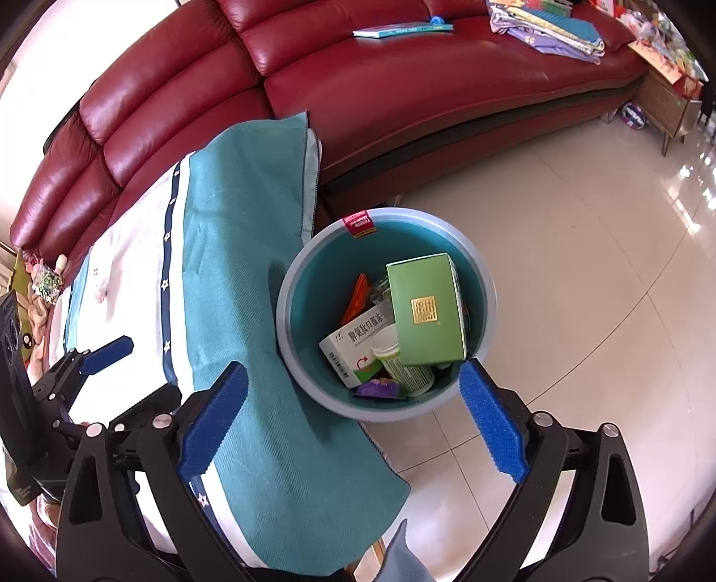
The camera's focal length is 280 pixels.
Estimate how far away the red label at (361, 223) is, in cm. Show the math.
Actual span ≈ 3.2 cm
Endpoints: (347, 230), (372, 219)
Span in the image = sqrt((372 - 347)^2 + (230 - 219)^2) = 27 px
Depth = focal length * actual span / span in the image = 280 * 3.2 / 27 = 33.2 cm
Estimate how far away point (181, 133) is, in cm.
69.2
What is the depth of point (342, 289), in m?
0.390
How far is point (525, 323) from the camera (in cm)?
60.1
